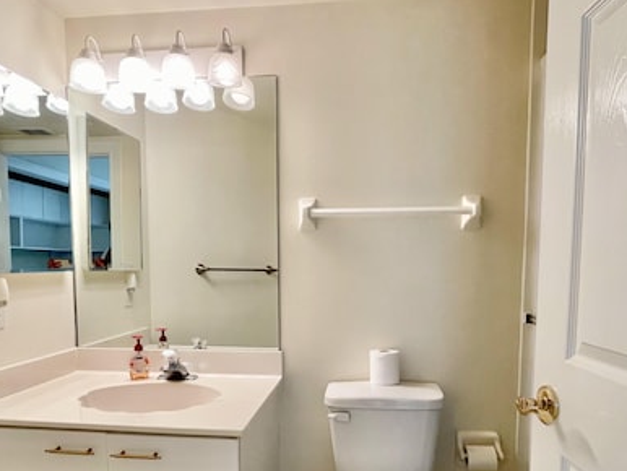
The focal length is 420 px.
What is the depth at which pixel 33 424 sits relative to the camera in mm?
1171

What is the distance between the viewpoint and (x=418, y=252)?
1603 millimetres

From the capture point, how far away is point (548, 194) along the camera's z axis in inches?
31.2

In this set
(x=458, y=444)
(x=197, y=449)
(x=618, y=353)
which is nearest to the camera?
(x=618, y=353)

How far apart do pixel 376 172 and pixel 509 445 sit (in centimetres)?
119

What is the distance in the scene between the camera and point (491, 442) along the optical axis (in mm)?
1496

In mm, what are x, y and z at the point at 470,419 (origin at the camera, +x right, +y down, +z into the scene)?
(618, 731, 1533)

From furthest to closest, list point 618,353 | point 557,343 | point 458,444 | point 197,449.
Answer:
point 458,444
point 197,449
point 557,343
point 618,353

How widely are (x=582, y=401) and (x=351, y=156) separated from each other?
3.98ft

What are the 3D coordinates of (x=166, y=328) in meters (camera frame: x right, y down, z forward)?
(-0.61, 0.40, 1.72)

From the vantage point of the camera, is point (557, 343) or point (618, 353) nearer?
point (618, 353)

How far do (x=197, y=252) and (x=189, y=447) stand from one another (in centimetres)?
80

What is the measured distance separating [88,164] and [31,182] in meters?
0.25

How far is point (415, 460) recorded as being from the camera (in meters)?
1.37

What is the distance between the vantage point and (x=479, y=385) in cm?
154

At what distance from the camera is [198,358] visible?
1.66 m

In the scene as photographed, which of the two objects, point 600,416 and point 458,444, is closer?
point 600,416

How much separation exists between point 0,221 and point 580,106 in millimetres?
1613

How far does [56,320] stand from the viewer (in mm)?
1639

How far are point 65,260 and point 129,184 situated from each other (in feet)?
1.28

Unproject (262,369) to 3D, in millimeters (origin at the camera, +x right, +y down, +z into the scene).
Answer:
(-204, 549, 1628)

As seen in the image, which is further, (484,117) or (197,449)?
(484,117)

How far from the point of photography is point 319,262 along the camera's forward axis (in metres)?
1.64
